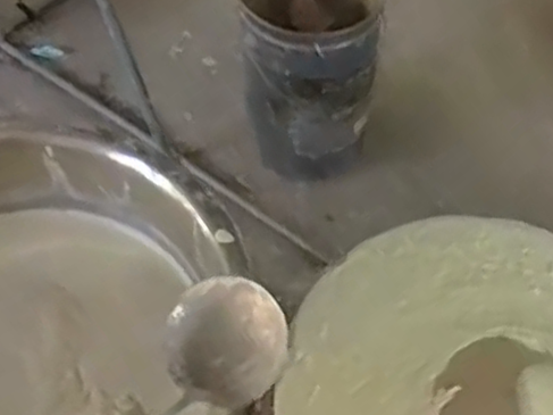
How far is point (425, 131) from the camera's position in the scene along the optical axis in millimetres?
2047

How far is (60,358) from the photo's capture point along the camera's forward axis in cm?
92.1

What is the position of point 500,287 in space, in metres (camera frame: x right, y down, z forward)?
(0.223, 0.080, 0.741)

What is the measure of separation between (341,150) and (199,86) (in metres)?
0.442

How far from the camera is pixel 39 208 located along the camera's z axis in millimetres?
1016

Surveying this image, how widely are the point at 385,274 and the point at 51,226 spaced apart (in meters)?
0.463

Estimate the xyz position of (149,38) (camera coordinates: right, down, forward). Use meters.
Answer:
(-0.307, -0.417, 2.040)

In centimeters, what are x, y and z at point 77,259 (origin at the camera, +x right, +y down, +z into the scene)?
(-23.9, 6.8, 98.4)

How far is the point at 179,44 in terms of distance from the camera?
6.642 ft

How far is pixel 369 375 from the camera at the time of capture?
0.690 metres

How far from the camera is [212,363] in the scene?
0.594m

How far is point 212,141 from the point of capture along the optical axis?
2.022 meters

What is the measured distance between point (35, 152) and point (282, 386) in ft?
1.551

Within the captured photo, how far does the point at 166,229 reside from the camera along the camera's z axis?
3.211ft

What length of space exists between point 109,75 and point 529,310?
1.423m

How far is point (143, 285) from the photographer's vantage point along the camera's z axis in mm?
955
